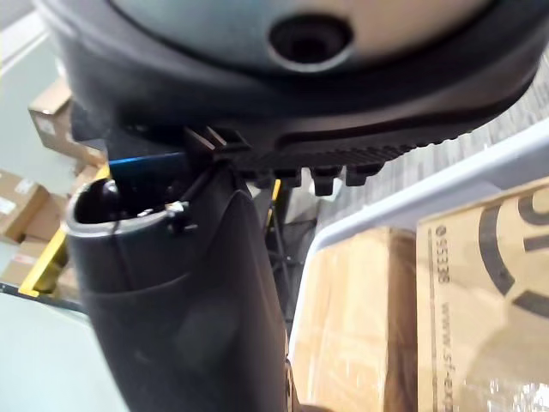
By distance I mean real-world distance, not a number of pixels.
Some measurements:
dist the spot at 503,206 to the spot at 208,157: 173 mm
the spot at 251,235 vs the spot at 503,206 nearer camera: The spot at 251,235
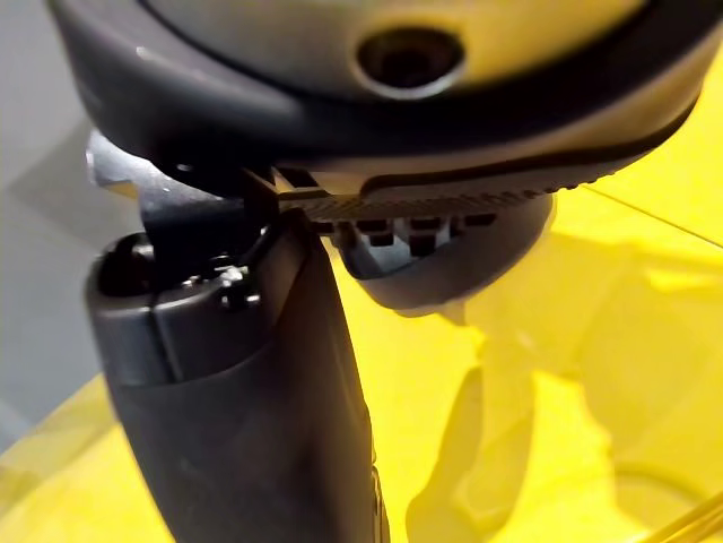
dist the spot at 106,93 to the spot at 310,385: 56 mm
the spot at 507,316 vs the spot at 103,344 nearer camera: The spot at 103,344
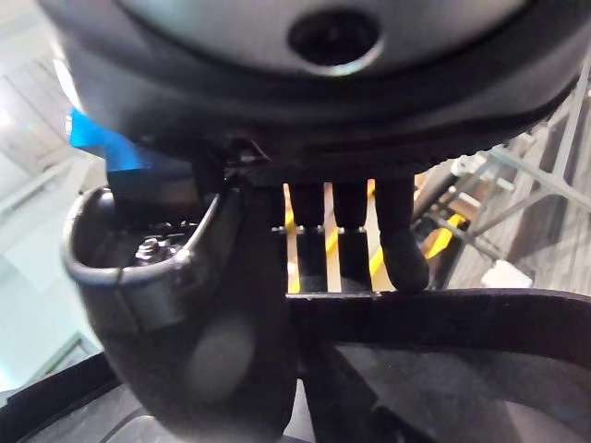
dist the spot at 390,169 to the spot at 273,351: 64 mm
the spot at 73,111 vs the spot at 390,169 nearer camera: The spot at 73,111
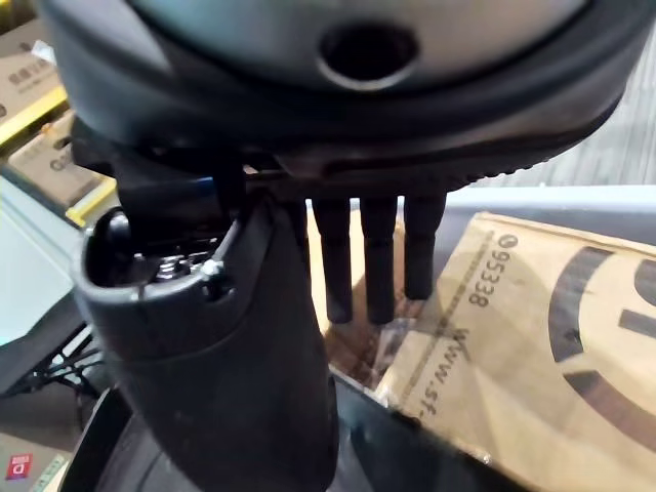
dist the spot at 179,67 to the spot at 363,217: 77 mm
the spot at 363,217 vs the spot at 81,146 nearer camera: The spot at 81,146
